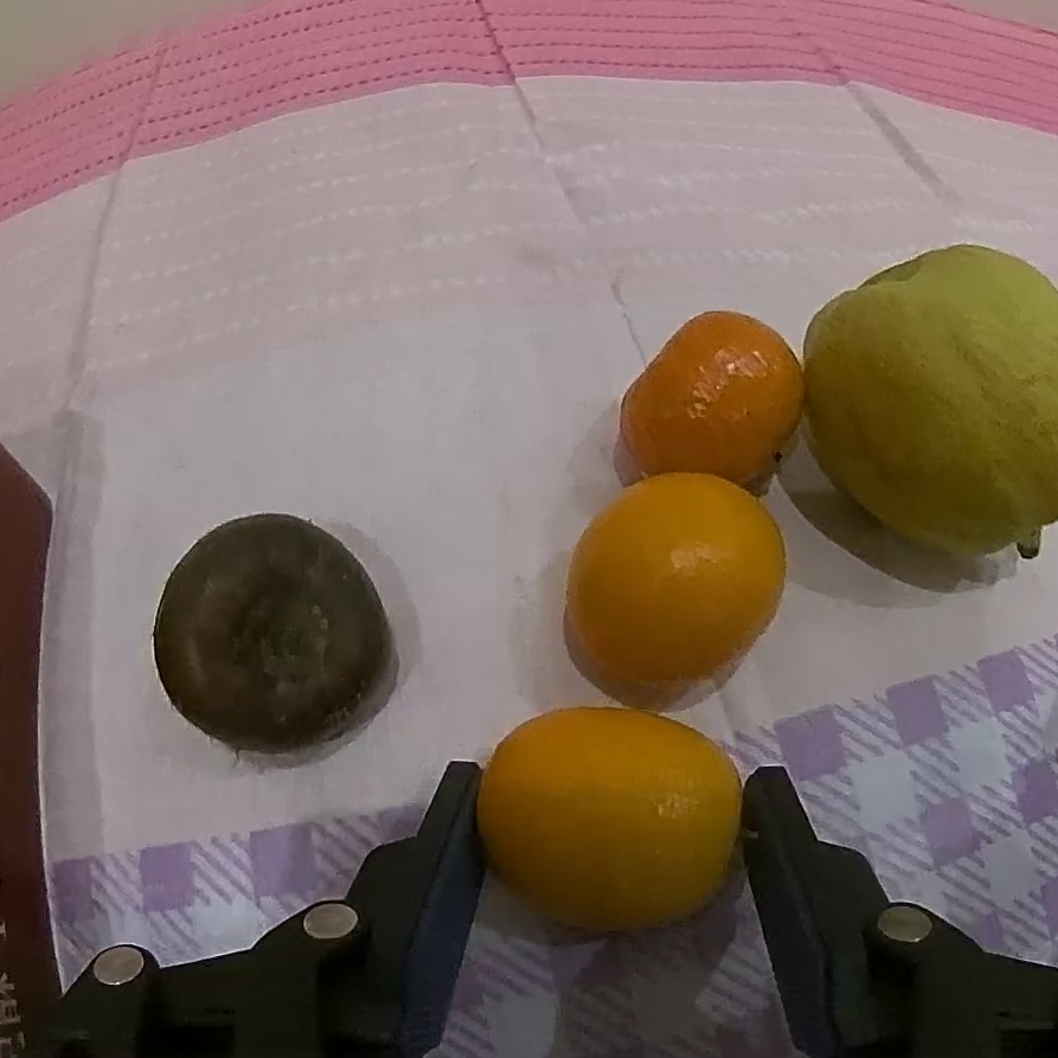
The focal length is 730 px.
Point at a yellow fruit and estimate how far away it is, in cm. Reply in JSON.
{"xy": [607, 809], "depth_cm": 9.9}
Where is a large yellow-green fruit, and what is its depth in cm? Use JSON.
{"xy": [949, 371], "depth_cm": 11.3}
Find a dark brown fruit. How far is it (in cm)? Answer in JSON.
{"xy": [270, 622], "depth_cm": 11.0}
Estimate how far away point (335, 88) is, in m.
0.215
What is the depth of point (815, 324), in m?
0.136
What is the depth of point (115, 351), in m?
0.159
